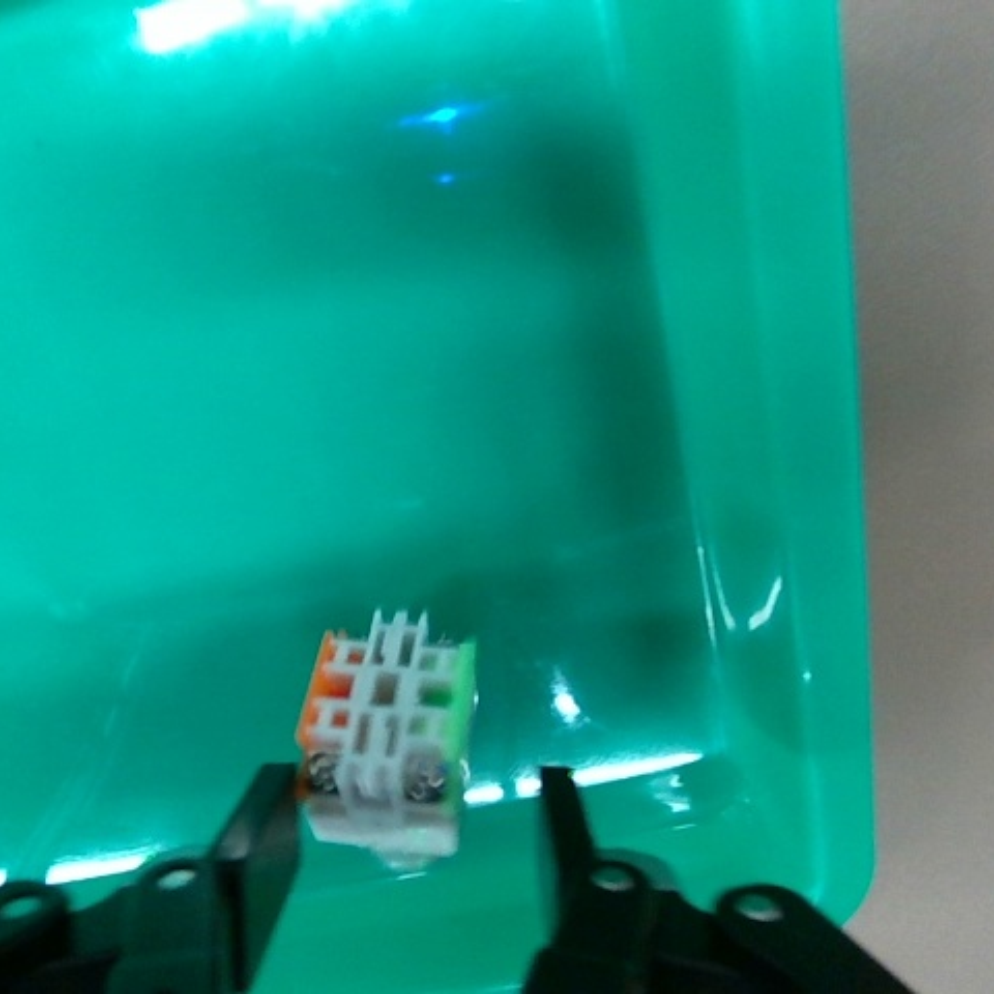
Operator: What left-right shift would put the TCP in line with the whitish-grey switch?
Robot: 0.4 centimetres to the left
